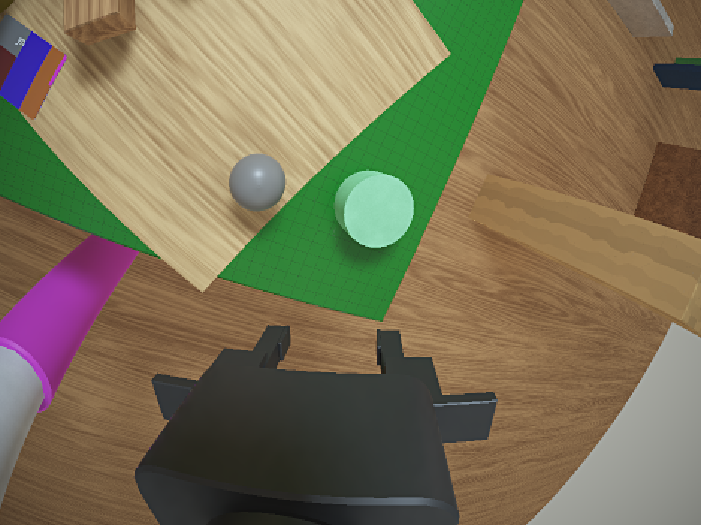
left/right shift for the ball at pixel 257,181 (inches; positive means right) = -2.0
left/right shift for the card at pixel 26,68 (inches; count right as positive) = -9.4
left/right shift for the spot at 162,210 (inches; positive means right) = -5.3
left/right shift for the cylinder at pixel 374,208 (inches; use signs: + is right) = 0.8
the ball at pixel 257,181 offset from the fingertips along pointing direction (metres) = 0.056
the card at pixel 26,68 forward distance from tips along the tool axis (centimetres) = 1.5
